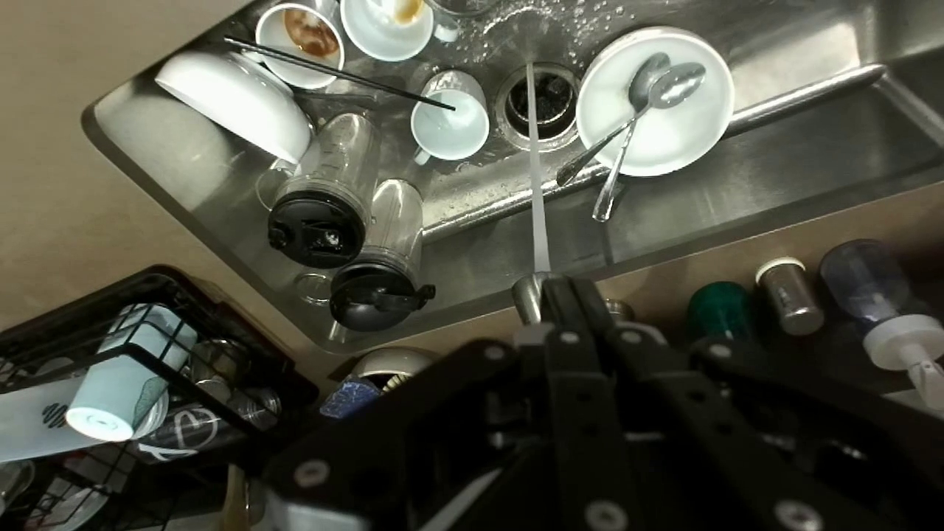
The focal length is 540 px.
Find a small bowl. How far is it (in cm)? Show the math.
Location: (221, 83)
Endpoints: (222, 126), (261, 66)
Size in pixels = √((261 − 222)² + (126 − 66)²) = 72 px
Physical size ≈ 7.7 cm
Depth = focal length × physical size / size in pixels = 540 × 7.7 / 72 = 57.8 cm
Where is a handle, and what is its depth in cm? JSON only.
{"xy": [605, 200], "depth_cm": 66.1}
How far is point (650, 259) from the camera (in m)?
0.582
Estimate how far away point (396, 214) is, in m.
0.682
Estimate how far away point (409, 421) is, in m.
0.098
